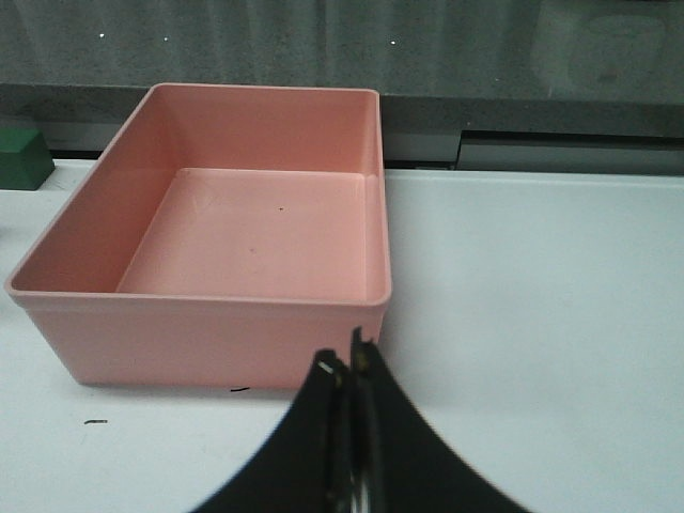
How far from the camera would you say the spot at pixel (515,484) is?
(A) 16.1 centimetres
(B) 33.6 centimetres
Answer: (B)
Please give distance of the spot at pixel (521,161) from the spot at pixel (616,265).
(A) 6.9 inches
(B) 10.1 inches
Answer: (A)
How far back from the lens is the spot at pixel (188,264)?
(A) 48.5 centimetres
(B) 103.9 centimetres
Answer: (A)
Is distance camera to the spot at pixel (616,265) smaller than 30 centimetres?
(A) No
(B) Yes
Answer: (A)
